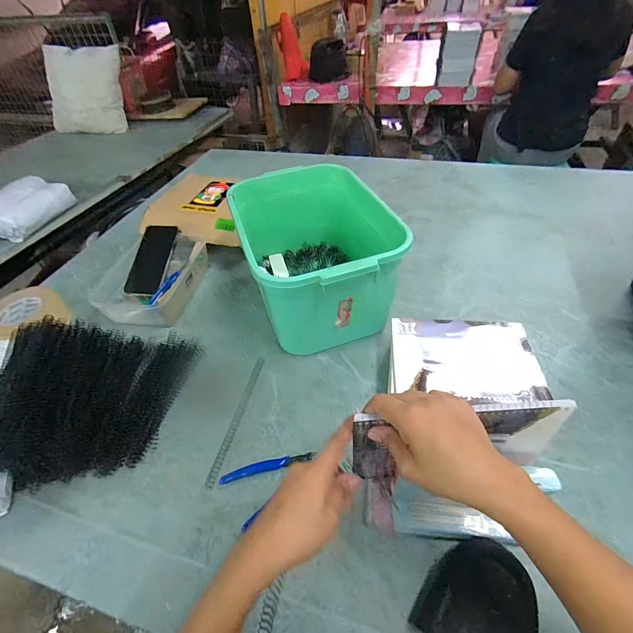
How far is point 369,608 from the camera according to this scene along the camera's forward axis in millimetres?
361

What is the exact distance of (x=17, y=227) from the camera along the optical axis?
116.6cm

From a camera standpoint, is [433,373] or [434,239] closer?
[433,373]

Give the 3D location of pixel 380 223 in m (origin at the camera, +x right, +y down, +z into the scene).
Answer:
(0.108, -0.156, 0.573)

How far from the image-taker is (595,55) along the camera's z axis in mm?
1374

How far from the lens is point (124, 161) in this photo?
2208 mm

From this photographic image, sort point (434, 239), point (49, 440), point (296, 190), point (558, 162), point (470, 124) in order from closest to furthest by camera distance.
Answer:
point (49, 440)
point (296, 190)
point (434, 239)
point (558, 162)
point (470, 124)

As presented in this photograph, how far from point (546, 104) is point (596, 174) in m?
0.744

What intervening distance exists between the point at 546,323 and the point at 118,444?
72.2cm

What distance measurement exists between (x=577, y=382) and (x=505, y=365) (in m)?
0.169

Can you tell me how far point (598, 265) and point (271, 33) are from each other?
2.236 m

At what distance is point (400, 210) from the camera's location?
943mm

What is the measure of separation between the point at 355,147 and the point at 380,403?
7.077 feet

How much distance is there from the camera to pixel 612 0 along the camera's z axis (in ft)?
4.131

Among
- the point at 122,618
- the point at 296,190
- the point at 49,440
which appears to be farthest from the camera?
the point at 296,190

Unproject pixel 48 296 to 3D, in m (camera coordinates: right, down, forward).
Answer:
(-0.533, -0.040, 0.679)

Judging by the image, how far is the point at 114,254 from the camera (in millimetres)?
916

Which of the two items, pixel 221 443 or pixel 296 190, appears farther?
pixel 296 190

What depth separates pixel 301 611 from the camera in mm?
357

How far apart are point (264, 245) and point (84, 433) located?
477 millimetres

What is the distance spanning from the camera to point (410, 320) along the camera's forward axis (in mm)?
555

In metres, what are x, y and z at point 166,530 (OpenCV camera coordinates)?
(-0.182, 0.259, 0.413)
